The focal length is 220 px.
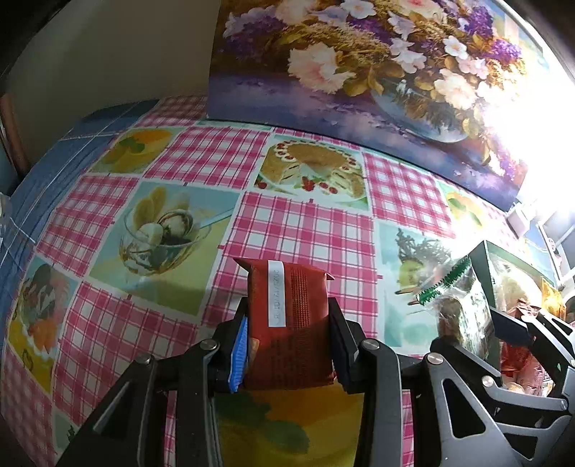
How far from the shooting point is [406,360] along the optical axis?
0.071 metres

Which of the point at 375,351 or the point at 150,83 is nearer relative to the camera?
the point at 375,351

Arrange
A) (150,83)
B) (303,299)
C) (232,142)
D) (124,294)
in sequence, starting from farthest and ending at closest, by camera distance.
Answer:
(150,83) → (232,142) → (124,294) → (303,299)

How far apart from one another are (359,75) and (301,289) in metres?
0.283

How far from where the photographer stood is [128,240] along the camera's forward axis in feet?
0.525

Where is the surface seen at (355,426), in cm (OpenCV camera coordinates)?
(4.6, 11.9, 10.5)

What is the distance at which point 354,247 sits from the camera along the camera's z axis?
0.185 meters

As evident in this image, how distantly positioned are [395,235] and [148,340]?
23.0cm

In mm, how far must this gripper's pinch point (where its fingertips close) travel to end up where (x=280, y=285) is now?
25

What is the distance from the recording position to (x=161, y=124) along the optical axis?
0.272m

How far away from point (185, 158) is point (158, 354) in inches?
8.21

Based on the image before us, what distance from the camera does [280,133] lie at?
0.893 feet

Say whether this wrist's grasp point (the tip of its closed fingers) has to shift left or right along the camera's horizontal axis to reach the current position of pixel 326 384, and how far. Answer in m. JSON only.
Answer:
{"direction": "right", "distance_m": 0.020}

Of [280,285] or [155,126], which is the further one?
[155,126]

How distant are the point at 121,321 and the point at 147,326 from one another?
24mm

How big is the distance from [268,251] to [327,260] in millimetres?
47

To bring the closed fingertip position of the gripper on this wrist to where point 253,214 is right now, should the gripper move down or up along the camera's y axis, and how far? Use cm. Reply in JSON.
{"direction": "up", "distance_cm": 6.3}

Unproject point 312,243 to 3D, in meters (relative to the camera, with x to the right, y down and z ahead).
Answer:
(0.021, -0.003, 0.181)

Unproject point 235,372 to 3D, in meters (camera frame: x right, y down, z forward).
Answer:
(-0.020, 0.048, 0.074)

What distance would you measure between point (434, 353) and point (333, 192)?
179mm

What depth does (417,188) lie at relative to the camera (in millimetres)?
248

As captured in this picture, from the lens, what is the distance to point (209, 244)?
0.169 metres

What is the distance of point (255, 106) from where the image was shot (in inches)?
10.41

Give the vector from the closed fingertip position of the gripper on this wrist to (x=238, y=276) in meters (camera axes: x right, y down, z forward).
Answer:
(-0.035, -0.013, 0.027)

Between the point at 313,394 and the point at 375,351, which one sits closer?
the point at 375,351

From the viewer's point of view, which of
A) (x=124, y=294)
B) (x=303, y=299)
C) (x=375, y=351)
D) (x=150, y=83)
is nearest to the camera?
(x=375, y=351)

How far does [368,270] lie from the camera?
0.173 m
